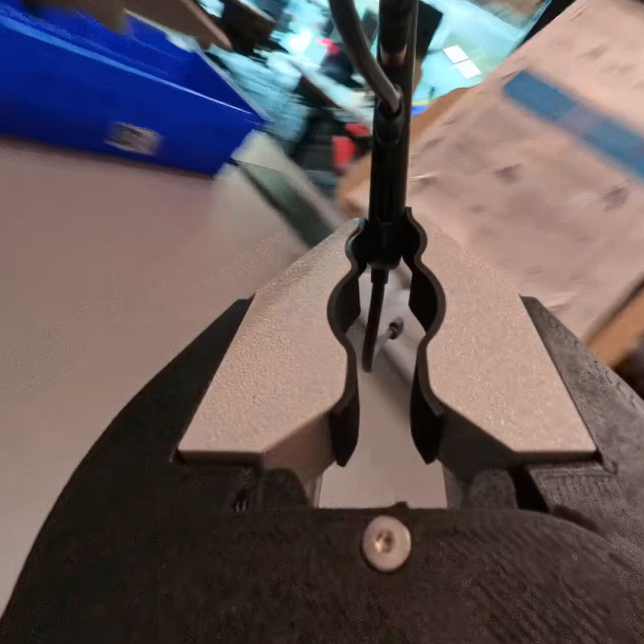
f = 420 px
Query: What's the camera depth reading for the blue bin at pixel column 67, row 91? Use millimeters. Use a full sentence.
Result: The camera sees the blue bin at pixel column 67, row 91 at a depth of 383 millimeters.
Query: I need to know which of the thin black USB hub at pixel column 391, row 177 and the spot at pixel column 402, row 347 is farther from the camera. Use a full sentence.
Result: Checking the thin black USB hub at pixel column 391, row 177 against the spot at pixel column 402, row 347, the farther from the camera turns out to be the spot at pixel column 402, row 347.
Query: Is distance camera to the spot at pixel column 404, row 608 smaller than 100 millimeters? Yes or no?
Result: Yes
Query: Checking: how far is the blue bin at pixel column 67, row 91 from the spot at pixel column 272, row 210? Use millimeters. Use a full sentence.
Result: Going straight from the blue bin at pixel column 67, row 91 to the spot at pixel column 272, row 210 covers 263 millimeters.
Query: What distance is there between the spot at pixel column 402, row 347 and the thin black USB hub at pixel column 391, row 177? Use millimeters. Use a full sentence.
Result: Measured point to point, the spot at pixel column 402, row 347 and the thin black USB hub at pixel column 391, row 177 are 404 millimeters apart.
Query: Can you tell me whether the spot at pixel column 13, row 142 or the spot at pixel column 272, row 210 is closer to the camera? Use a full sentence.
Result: Of the spot at pixel column 13, row 142 and the spot at pixel column 272, row 210, the camera is closer to the spot at pixel column 13, row 142.
